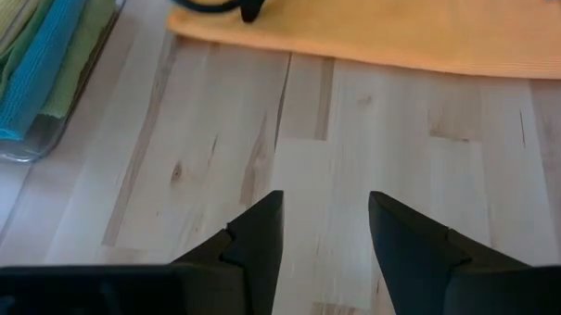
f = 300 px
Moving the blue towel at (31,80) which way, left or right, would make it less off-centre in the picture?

right

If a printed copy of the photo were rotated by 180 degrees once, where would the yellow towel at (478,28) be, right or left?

left

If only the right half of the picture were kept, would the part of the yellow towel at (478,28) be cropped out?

no

